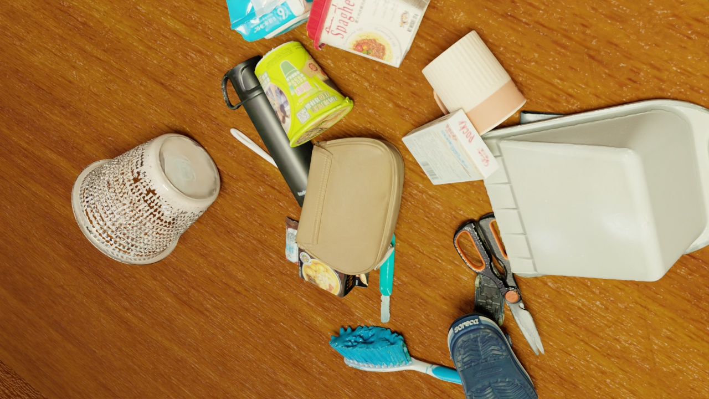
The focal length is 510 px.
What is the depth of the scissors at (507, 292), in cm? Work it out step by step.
Opposite edges: (483, 215), (536, 354)
Physical size parallel to the image plane: about 22.3 cm
Apparent size = sqrt((536 - 483)^2 + (354 - 215)^2) = 149 px
Depth = focal length * physical size / apparent size = 510 * 22.3 / 149 = 76.3 cm
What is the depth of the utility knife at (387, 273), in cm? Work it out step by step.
Opposite edges: (393, 236), (387, 322)
Physical size parallel to the image plane: about 15.3 cm
Apparent size = sqrt((393 - 387)^2 + (322 - 236)^2) = 86 px
Depth = focal length * physical size / apparent size = 510 * 15.3 / 86 = 90.7 cm
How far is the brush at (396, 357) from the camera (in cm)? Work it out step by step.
Opposite edges: (339, 353), (455, 369)
Physical size parallel to the image plane: about 21.8 cm
Apparent size = sqrt((455 - 339)^2 + (369 - 353)^2) = 117 px
Depth = focal length * physical size / apparent size = 510 * 21.8 / 117 = 95.0 cm
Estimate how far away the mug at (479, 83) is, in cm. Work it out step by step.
Opposite edges: (444, 51), (499, 124)
Physical size parallel to the image plane: about 11.5 cm
Apparent size = sqrt((499 - 444)^2 + (124 - 51)^2) = 91 px
Depth = focal length * physical size / apparent size = 510 * 11.5 / 91 = 64.5 cm
